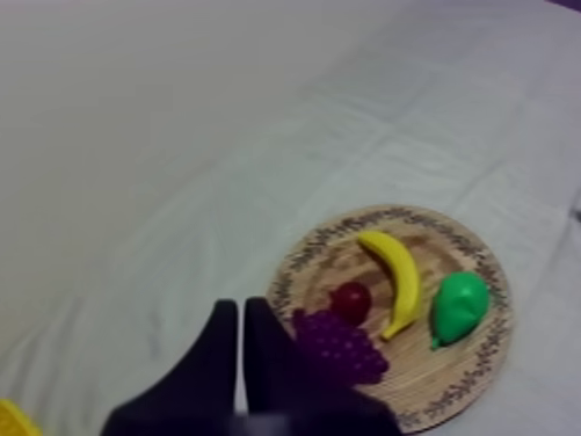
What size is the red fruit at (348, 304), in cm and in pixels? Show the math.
True span ≈ 4.9 cm
Opposite edges: (340, 317), (363, 285)
Span in the image = √((363 − 340)² + (317 − 285)²) = 39 px
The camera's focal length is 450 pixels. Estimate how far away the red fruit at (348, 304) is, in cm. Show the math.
Depth = focal length × true span / span in the image = 450 × 4.9 / 39 = 56.5 cm
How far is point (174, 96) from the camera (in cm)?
69.0
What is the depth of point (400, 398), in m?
0.468
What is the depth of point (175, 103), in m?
0.696
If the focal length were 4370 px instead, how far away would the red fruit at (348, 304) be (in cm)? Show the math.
Depth = focal length × true span / span in the image = 4370 × 4.9 / 39 = 549.1 cm
